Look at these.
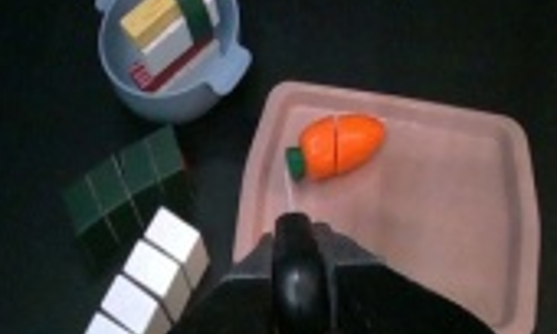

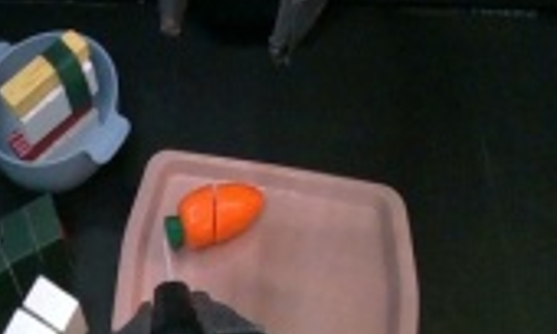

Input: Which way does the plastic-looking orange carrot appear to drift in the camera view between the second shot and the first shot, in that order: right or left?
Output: right
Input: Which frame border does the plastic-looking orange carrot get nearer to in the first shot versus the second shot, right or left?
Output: right
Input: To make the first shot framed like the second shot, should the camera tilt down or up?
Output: up
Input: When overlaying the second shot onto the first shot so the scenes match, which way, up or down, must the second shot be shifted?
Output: up
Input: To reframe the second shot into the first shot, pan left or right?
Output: left
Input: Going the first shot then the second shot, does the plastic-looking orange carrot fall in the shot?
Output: yes
